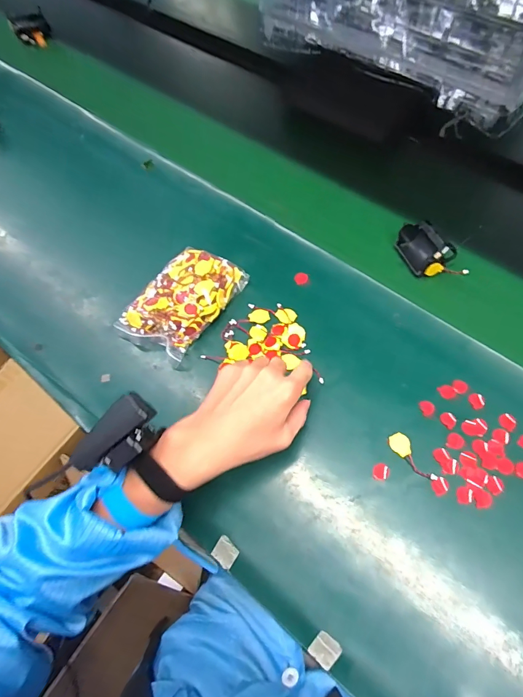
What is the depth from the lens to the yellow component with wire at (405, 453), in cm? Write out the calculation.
Edge pixels: (393, 433), (432, 481)
Real size parallel to the image plane ≈ 6.4 cm
Size in pixels = √((432 − 393)² + (481 − 433)²) = 62 px
Focal length ≈ 380 px
Depth = focal length × real size / size in pixels = 380 × 6.4 / 62 = 39.2 cm
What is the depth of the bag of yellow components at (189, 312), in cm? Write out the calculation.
Edge pixels: (215, 255), (138, 343)
Real size parallel to the image plane ≈ 14.5 cm
Size in pixels = √((215 − 138)² + (343 − 255)²) = 117 px
Depth = focal length × real size / size in pixels = 380 × 14.5 / 117 = 47.1 cm
